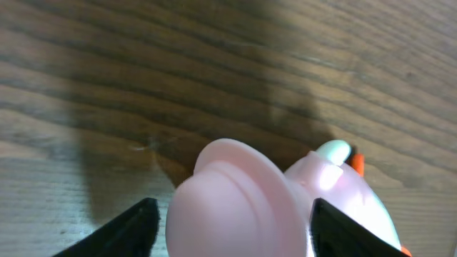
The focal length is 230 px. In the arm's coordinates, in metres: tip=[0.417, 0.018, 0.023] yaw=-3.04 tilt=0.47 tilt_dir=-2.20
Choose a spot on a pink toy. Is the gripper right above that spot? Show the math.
Pink toy: at (240, 207)
Spot straight below the gripper: (227, 210)
Error right in the picture ~ -0.003 m
Error up in the picture ~ 0.011 m
Picture right, in the arm's axes = (cos(yaw), sin(yaw)) = (cos(-3.04), sin(-3.04)) = (-0.995, -0.101)
Picture up, in the arm's axes = (-sin(yaw), cos(yaw)) = (0.101, -0.995)
Move = error right * picture right + error up * picture up = -0.003 * (-0.995, -0.101) + 0.011 * (0.101, -0.995) = (0.004, -0.011) m
New position = tip + move = (0.417, 0.018) + (0.004, -0.011) = (0.421, 0.007) m
Distance to move = sqrt(0.004**2 + (-0.011)**2) = 0.012 m
Lined up (within 0.02 m)? 0.012 < 0.02, so yes
